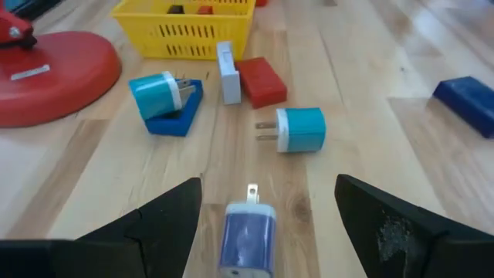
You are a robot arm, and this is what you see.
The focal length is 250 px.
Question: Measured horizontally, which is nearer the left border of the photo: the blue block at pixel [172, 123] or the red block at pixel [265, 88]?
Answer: The blue block.

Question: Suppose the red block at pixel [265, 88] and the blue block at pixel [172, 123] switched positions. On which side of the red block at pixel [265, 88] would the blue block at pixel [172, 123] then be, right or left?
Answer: Right.

